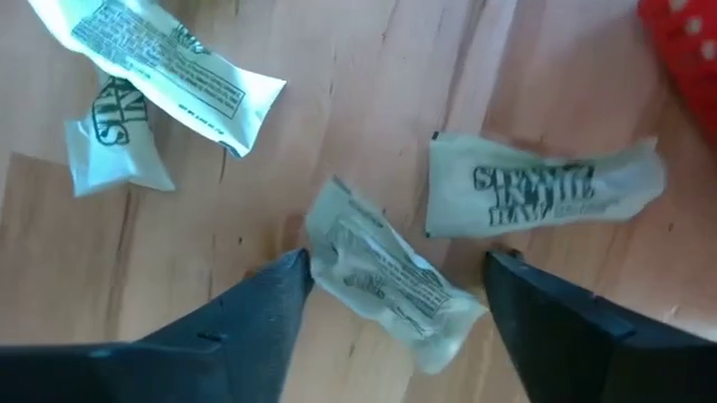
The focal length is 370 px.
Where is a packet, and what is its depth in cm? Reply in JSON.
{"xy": [370, 269], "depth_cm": 10.3}
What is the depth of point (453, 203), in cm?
10.4
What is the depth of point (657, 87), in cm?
10.4
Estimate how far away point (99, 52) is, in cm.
8.0
